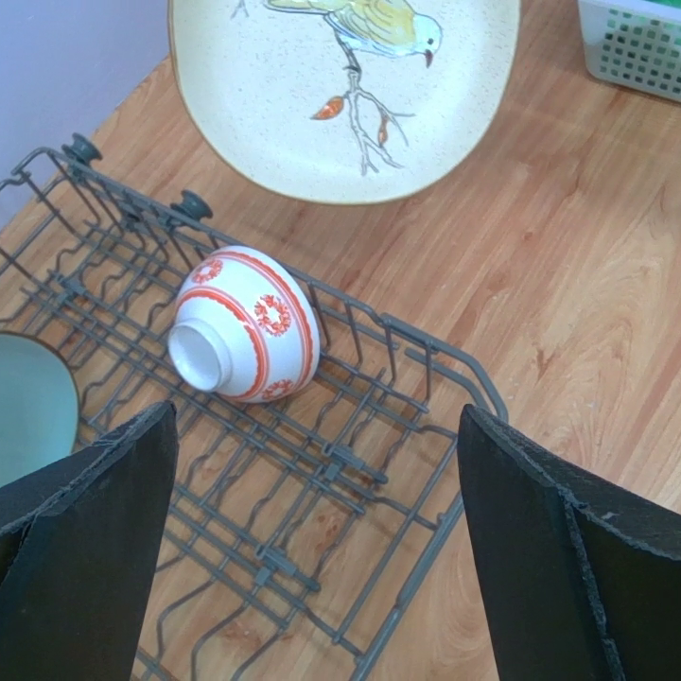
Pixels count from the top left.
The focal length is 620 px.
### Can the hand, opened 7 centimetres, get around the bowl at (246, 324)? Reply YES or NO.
NO.

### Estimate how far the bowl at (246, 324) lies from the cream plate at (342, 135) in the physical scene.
About 13.0 centimetres.

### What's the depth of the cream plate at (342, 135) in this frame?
About 37.3 centimetres.

